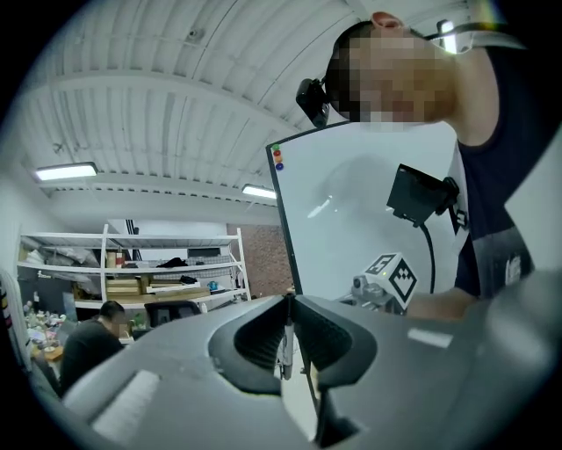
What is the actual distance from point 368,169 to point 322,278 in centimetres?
36.2

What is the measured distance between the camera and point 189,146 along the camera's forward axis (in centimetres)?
133.0

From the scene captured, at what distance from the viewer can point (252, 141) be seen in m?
1.548

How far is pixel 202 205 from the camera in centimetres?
237.1

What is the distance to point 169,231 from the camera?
2952mm

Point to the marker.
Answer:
(287, 341)

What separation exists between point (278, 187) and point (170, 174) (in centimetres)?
226.3

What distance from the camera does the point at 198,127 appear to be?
1.152 meters

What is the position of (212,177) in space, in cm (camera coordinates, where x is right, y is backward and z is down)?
(-121.7, -198.3, -87.0)

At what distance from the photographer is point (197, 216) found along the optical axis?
231.6 centimetres

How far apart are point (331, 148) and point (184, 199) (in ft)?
8.969

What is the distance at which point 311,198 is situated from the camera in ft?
1.292

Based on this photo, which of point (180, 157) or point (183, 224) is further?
point (183, 224)

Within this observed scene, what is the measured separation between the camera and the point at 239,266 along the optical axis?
199.3 cm

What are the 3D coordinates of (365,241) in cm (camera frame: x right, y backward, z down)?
(21.8, -32.9, 3.3)

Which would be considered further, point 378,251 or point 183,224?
point 183,224

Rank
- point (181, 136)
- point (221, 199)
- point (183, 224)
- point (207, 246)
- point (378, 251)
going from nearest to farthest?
1. point (378, 251)
2. point (181, 136)
3. point (207, 246)
4. point (221, 199)
5. point (183, 224)

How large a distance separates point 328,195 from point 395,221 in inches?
8.22
